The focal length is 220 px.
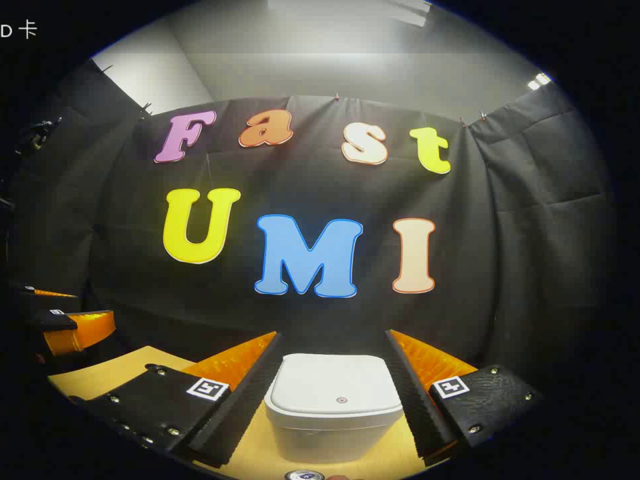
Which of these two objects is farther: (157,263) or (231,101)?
(231,101)

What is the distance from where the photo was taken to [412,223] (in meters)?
0.67

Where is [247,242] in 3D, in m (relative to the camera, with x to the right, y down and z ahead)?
(-0.227, 0.007, 0.638)

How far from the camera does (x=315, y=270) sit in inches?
25.15

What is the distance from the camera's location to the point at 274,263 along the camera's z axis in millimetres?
635

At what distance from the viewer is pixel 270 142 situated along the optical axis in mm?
674

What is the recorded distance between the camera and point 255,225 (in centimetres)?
64.5

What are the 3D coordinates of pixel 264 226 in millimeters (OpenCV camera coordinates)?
(-172, -48, 644)

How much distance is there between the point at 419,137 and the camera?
2.297 ft

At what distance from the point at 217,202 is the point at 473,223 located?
0.92m

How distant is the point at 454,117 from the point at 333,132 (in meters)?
0.70

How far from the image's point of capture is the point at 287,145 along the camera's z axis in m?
0.68

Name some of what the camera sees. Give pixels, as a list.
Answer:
- bin (333, 407)

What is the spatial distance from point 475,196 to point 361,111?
0.61m

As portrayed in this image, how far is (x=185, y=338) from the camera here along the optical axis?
0.58 meters

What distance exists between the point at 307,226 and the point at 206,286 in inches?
15.78
